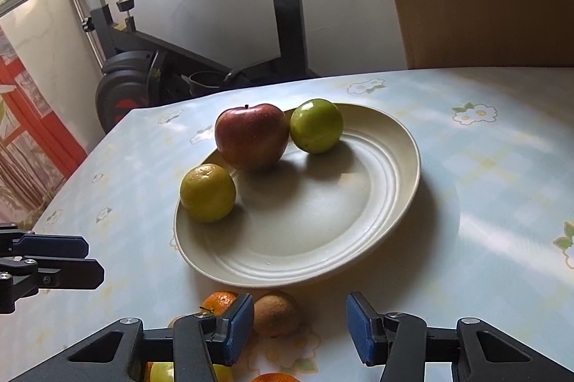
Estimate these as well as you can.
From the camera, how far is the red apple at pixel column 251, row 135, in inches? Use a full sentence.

The red apple at pixel column 251, row 135 lies at roughly 10.5 inches from the camera.

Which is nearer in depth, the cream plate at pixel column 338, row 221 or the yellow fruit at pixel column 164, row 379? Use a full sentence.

Of the cream plate at pixel column 338, row 221 and the yellow fruit at pixel column 164, row 379, nearest the camera position is the yellow fruit.

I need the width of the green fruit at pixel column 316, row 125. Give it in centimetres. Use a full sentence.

Measured across, the green fruit at pixel column 316, row 125 comes to 4.7 centimetres.

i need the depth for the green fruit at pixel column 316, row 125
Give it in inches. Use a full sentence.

The green fruit at pixel column 316, row 125 lies at roughly 10.5 inches from the camera.

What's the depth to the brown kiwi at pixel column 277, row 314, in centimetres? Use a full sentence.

The brown kiwi at pixel column 277, row 314 sits 18.5 centimetres from the camera.

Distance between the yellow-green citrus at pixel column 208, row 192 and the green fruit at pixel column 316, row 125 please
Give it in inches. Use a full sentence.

Taking depth into account, the yellow-green citrus at pixel column 208, row 192 and the green fruit at pixel column 316, row 125 are 4.0 inches apart.

